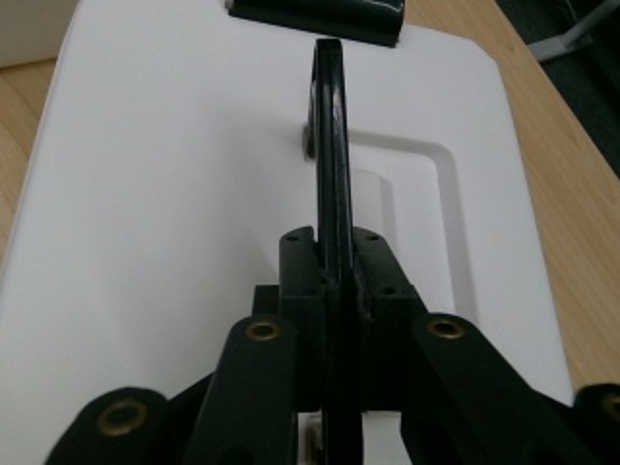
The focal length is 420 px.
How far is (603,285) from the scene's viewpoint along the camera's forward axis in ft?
0.988

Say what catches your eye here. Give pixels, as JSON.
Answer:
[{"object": "lid", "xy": [177, 194]}]

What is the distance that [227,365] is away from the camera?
0.063 m

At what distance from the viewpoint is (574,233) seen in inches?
12.08

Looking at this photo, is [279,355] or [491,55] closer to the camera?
[279,355]

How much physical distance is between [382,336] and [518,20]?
1634mm

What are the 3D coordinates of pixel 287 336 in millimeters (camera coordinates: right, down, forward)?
(-4, 17, 70)

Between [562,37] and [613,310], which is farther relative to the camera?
[562,37]

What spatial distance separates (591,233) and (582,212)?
0.017 meters

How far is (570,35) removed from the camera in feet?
4.383

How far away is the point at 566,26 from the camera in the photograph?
4.776ft

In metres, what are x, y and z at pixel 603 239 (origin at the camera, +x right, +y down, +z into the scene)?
(0.215, 0.005, 0.315)

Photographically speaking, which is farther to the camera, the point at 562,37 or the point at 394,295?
the point at 562,37

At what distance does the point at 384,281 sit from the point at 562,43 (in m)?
1.616

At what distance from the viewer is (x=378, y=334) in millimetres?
78

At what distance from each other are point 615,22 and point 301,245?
6.404 ft

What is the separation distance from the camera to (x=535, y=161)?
1.038 ft

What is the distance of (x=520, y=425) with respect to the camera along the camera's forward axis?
5.2 centimetres
